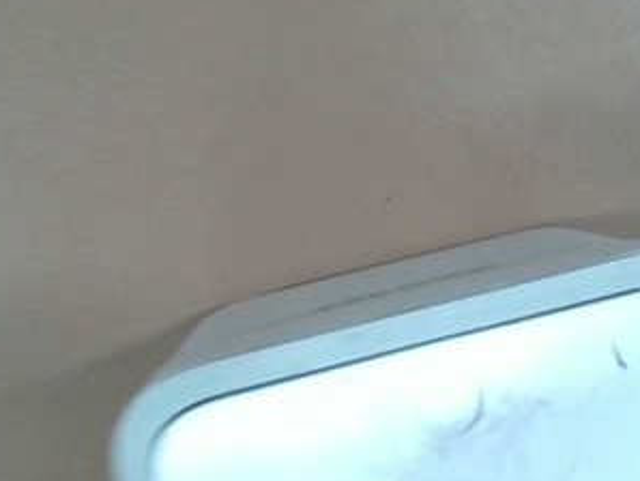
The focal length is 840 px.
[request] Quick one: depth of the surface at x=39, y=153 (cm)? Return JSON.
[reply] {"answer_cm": 28}
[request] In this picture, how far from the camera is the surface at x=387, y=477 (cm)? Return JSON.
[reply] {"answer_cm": 17}
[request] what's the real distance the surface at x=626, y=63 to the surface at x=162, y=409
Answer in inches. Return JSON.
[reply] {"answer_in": 8}
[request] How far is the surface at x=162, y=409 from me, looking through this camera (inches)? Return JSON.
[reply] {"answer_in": 7}
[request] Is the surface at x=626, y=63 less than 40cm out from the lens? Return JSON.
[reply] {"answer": true}
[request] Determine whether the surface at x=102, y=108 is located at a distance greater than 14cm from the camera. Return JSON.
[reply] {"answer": true}
